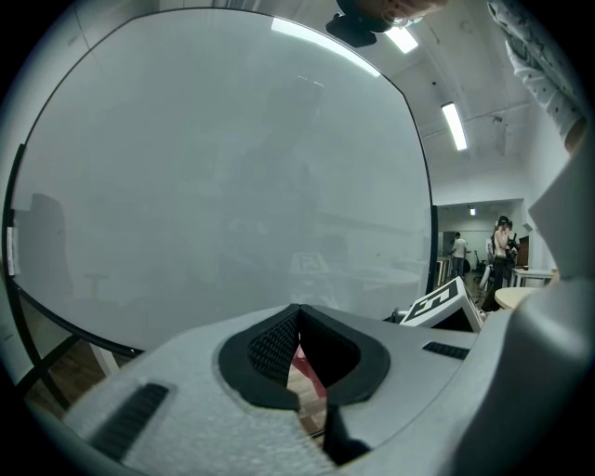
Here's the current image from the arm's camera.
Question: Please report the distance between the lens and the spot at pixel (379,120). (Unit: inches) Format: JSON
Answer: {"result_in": 13}

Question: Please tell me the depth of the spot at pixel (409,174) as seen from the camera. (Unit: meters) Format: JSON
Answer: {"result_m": 0.34}

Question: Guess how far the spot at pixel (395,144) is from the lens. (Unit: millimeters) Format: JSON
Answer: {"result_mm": 330}

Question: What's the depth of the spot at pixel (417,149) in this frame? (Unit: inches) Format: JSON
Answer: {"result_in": 14}

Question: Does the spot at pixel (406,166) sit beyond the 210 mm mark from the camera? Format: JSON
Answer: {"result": true}

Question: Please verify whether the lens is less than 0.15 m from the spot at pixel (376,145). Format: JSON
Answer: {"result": false}

